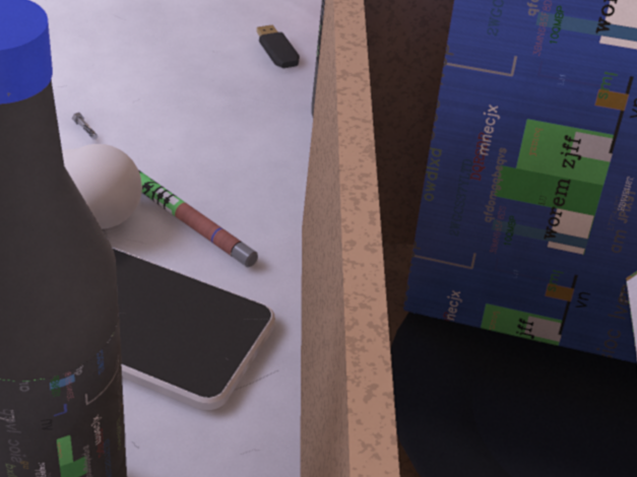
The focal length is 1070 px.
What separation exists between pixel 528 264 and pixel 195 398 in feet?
0.53

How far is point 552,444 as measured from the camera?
484mm

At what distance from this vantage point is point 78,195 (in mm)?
337

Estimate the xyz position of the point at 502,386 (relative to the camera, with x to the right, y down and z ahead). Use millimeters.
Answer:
(86, 69, 507)

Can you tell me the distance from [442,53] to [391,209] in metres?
0.10

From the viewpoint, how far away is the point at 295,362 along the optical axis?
0.52m

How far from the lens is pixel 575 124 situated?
1.446 feet

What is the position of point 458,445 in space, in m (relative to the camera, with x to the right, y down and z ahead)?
(0.061, 0.090, 0.471)

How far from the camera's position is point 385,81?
0.51 metres

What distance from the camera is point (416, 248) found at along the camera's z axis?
49.3cm

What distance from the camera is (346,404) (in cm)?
28.2

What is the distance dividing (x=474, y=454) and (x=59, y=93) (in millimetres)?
353

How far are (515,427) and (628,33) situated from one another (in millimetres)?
182

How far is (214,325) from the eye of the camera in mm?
518

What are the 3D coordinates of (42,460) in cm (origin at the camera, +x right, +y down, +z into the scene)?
(-9.8, 7.9, 37.4)

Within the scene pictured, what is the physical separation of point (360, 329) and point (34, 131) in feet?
0.36

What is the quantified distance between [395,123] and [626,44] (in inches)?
5.45

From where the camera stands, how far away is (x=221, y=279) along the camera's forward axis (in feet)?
1.82
